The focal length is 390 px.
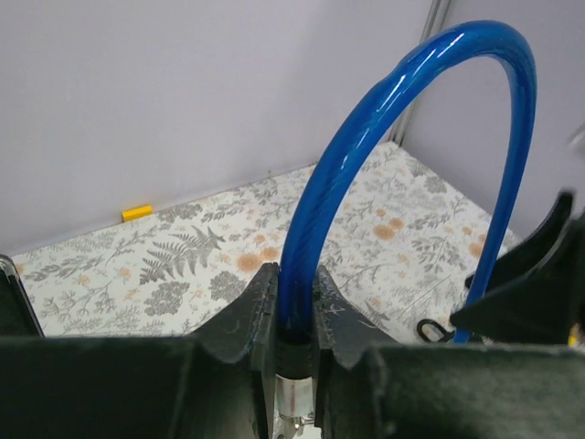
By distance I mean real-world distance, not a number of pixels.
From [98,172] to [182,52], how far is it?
0.226 metres

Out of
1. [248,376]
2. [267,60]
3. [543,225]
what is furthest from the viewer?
[267,60]

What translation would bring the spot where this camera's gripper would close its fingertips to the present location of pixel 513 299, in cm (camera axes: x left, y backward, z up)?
(-15.5, -12.4, -3.6)

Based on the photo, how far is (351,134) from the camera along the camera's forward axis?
104mm

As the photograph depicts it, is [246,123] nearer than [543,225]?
No

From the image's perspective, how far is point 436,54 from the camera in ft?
0.341

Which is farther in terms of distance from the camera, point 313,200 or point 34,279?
point 34,279

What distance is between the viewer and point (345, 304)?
0.332 feet

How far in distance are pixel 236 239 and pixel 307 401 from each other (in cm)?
57.3

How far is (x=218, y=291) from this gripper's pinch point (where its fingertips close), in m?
0.477

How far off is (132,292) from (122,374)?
1.987ft

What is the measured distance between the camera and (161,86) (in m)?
0.586

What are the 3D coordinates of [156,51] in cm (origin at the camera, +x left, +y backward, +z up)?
(19.0, -55.2, 23.4)

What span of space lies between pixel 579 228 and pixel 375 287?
0.416 meters

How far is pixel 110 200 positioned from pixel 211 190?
0.611ft

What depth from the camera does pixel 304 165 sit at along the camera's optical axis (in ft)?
2.863

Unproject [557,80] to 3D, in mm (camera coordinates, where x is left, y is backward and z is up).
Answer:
(-453, -660, 239)

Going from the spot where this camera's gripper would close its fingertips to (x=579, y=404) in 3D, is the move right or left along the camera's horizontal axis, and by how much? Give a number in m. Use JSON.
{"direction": "right", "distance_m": 0.022}

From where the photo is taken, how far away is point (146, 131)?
2.036 feet

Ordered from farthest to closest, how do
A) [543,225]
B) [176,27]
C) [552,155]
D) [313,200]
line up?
[552,155] > [176,27] > [543,225] > [313,200]

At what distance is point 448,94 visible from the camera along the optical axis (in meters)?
0.845

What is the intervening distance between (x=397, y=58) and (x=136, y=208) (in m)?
0.606

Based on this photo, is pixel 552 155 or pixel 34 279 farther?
pixel 552 155

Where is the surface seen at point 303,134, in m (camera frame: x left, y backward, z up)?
(-0.022, -0.816, 0.175)

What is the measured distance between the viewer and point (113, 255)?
0.633 metres

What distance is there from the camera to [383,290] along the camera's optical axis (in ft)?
2.094

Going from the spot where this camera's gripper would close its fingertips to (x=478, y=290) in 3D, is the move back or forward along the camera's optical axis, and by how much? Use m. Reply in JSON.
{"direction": "forward", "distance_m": 0.120}
